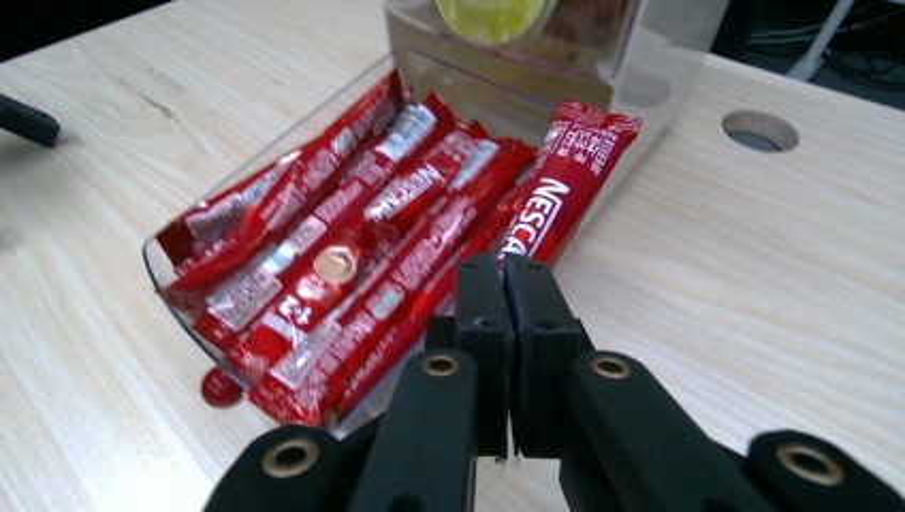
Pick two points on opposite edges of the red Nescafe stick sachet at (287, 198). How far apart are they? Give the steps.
Actual span ≈ 14.4 cm
Edge pixels: (174, 304), (401, 93)
Span in the image = sqrt((401 - 174)^2 + (304 - 93)^2) = 310 px
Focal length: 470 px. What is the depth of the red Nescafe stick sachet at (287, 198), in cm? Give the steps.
Distance = focal length * actual span / span in the image = 470 * 14.4 / 310 = 21.8 cm
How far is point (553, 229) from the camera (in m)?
0.126
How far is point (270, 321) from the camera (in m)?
0.175
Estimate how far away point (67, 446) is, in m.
0.200
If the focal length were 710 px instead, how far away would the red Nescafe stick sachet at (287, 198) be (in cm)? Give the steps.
Distance = focal length * actual span / span in the image = 710 * 14.4 / 310 = 33.0 cm
